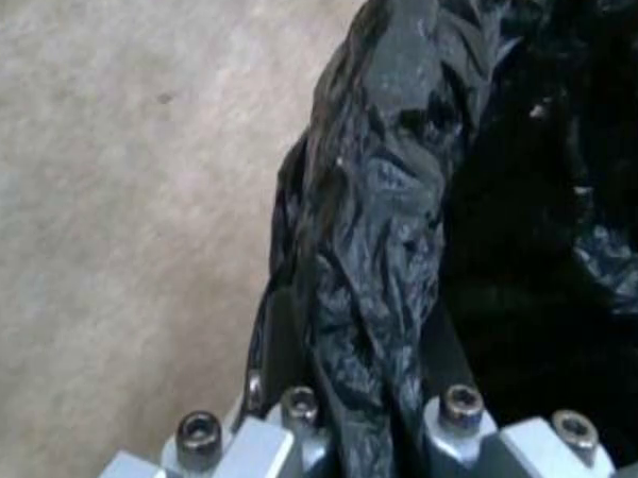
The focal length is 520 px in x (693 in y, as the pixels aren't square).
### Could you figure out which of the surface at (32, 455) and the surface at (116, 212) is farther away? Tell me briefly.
the surface at (116, 212)

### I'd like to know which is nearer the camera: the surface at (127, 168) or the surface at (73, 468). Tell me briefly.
The surface at (73, 468), I think.

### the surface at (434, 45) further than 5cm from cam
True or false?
True.

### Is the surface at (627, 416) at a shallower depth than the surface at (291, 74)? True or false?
True.

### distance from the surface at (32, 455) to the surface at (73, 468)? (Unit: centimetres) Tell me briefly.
Best guess: 2.5cm.

